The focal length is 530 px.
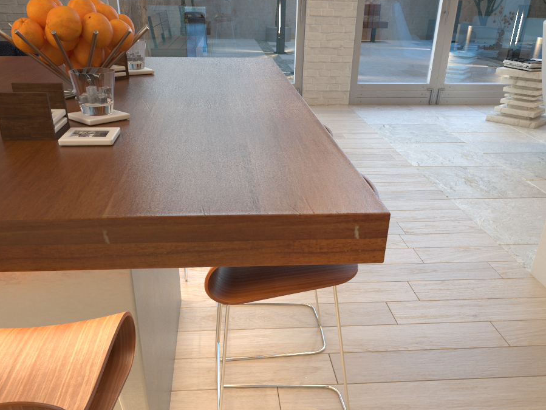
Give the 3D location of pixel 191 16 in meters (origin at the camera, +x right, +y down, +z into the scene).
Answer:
(-0.85, -1.94, 5.97)

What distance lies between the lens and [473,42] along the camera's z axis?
6.34 metres

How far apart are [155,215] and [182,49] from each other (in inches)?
225

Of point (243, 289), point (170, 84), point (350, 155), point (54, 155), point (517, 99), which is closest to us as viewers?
point (54, 155)

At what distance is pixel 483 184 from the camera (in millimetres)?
3778

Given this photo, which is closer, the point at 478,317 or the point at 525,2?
the point at 478,317

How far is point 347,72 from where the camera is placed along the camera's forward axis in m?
6.22

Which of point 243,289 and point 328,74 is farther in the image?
point 328,74

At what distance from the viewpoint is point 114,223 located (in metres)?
0.66

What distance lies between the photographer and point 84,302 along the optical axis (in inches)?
41.9

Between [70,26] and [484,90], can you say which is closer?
[70,26]

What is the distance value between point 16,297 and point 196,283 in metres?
1.34

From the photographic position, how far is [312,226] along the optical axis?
69 centimetres

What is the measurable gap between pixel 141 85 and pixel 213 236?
3.35 feet

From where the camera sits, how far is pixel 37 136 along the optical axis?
100 centimetres

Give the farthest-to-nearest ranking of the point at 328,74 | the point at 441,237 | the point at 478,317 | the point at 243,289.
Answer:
the point at 328,74 → the point at 441,237 → the point at 478,317 → the point at 243,289

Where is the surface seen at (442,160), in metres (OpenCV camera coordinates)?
(1.34, -0.34, 4.33)

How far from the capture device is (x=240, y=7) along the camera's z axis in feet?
19.6

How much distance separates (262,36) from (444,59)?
2040mm

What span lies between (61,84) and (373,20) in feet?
18.3

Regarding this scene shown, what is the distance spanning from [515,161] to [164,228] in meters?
4.21

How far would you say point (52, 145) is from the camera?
0.97m

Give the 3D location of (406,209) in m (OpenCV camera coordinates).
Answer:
(0.81, 0.03, 3.29)
